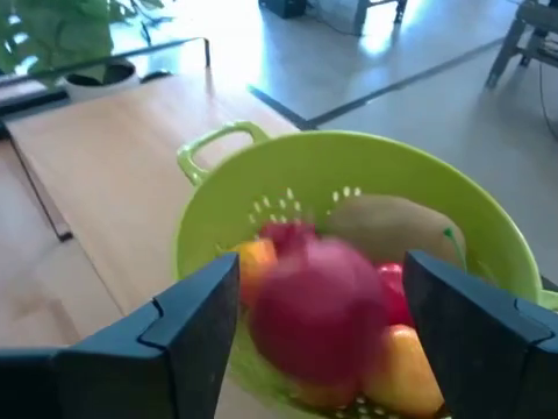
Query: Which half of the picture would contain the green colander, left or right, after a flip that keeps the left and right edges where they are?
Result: right
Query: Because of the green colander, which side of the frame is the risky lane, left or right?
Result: right
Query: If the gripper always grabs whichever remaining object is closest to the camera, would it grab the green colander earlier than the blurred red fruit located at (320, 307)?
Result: no
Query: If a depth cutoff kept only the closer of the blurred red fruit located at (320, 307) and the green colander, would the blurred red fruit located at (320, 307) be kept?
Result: yes
